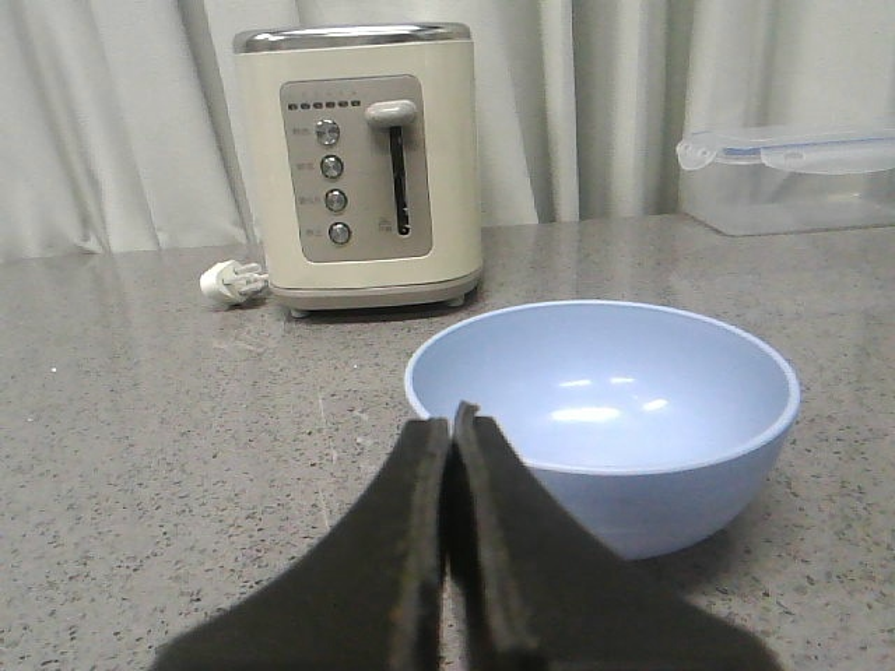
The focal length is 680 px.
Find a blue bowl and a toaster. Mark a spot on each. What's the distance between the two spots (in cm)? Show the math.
Blue bowl: pixel (650, 413), depth ≈ 29.1 cm
Toaster: pixel (358, 111), depth ≈ 40.7 cm
Offset in the image plane ≈ 21.2 cm
Depth offset = 40.7 − 29.1 = 11.6 cm
Total distance = √(offset in the image plane² + depth offset²) = √(21.2² + 11.6²) = 24.2 cm
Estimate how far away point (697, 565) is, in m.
0.230
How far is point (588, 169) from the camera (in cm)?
70.1
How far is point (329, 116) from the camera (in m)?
0.408
